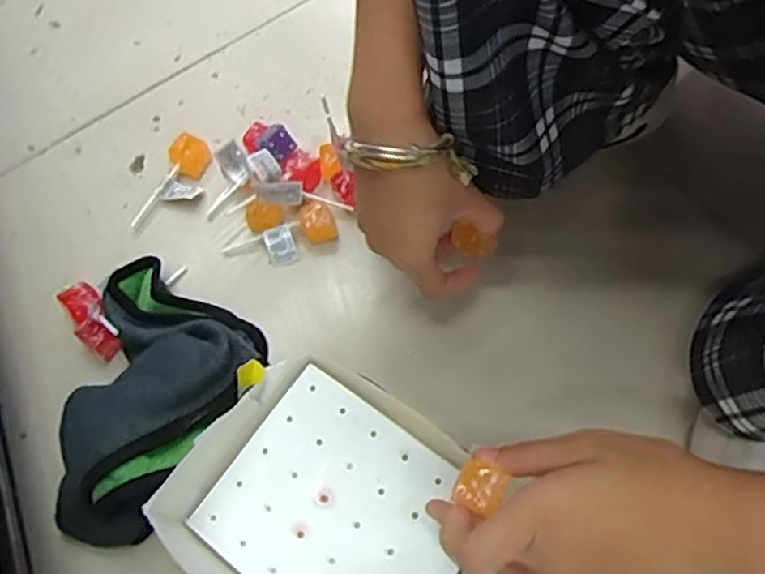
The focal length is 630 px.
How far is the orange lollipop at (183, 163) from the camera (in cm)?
51.5
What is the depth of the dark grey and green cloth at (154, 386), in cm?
41.9
